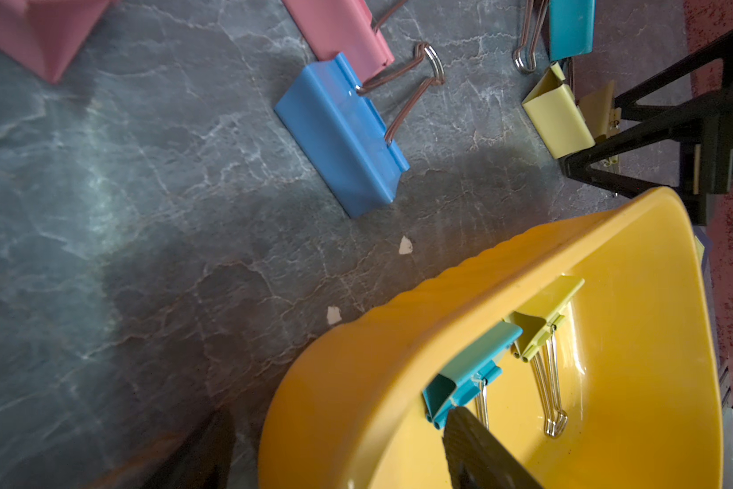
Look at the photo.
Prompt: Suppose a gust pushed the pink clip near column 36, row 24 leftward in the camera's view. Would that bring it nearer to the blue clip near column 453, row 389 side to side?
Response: No

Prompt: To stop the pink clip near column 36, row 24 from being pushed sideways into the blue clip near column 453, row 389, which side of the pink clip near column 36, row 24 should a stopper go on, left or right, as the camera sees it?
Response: Right

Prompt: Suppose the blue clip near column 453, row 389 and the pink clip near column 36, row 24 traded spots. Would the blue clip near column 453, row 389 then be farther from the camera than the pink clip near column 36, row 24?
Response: No

